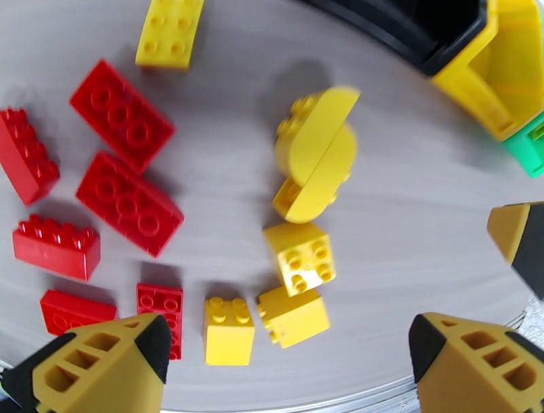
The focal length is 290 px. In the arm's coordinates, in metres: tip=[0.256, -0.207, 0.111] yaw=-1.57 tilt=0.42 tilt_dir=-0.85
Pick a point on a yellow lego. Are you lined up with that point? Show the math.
Yellow lego: pixel (229, 326)
Going straight down, the gripper lands at: (233, 241)
Gap right in the image ≈ -0.011 m
Gap up in the image ≈ -0.048 m
Image right, in the arm's axes = (cos(yaw), sin(yaw)) = (cos(-1.57), sin(-1.57)) = (0.001, -1.000)
Image up, in the arm's axes = (-sin(yaw), cos(yaw)) = (1.000, 0.001)
Move = gap right × image right + gap up × image up = -0.011 × (0.001, -1.000) + (-0.048) × (1.000, 0.001) = (-0.048, 0.011) m
Goal = tip + move = (0.256, -0.207) + (-0.048, 0.011) = (0.208, -0.196) m
Length of the move = √((-0.048)² + 0.011²) = 0.049 m
Lined up (within 0.02 m)? 0.049 ≥ 0.02, so no
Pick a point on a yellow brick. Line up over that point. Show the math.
Yellow brick: pixel (292, 318)
Going straight down, the gripper lands at: (233, 241)
Gap right in the image ≈ 0.030 m
Gap up in the image ≈ -0.048 m
Image right, in the arm's axes = (cos(yaw), sin(yaw)) = (cos(-1.57), sin(-1.57)) = (0.001, -1.000)
Image up, in the arm's axes = (-sin(yaw), cos(yaw)) = (1.000, 0.001)
Move = gap right × image right + gap up × image up = 0.030 × (0.001, -1.000) + (-0.048) × (1.000, 0.001) = (-0.048, -0.030) m
Goal = tip + move = (0.256, -0.207) + (-0.048, -0.030) = (0.208, -0.237) m
Length of the move = √((-0.048)² + (-0.030)²) = 0.057 m
Lined up to begin with (within 0.02 m)? 0.057 ≥ 0.02, so no
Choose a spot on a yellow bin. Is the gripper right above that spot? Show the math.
Yellow bin: pixel (496, 78)
Going straight down, the gripper lands at: (233, 241)
Gap right in the image ≈ 0.264 m
Gap up in the image ≈ 0.151 m
Image right, in the arm's axes = (cos(yaw), sin(yaw)) = (cos(-1.57), sin(-1.57)) = (0.001, -1.000)
Image up, in the arm's axes = (-sin(yaw), cos(yaw)) = (1.000, 0.001)
Move = gap right × image right + gap up × image up = 0.264 × (0.001, -1.000) + 0.151 × (1.000, 0.001) = (0.151, -0.264) m
Goal = tip + move = (0.256, -0.207) + (0.151, -0.264) = (0.407, -0.471) m
Length of the move = √(0.151² + (-0.264)²) = 0.304 m
Lined up (within 0.02 m)? 0.304 ≥ 0.02, so no
